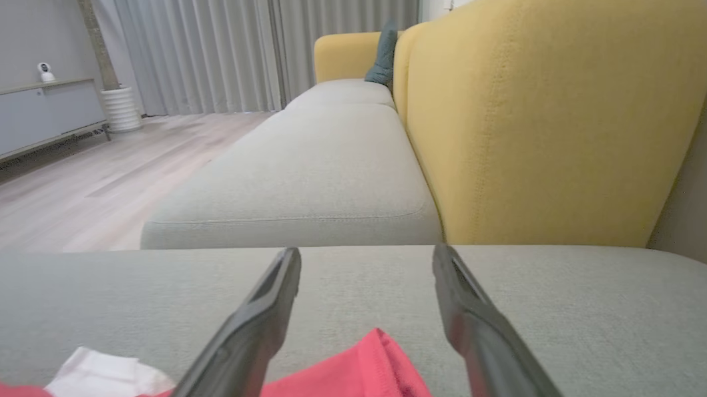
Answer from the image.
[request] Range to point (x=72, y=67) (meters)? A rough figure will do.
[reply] 2.83 m
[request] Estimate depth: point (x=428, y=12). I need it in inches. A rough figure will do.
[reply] 107 in
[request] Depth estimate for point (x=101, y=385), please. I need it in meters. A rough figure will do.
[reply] 0.22 m
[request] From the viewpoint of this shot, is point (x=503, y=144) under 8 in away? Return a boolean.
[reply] false
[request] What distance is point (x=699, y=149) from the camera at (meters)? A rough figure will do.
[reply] 0.42 m
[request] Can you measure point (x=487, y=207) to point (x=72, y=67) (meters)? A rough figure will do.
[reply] 3.64 m
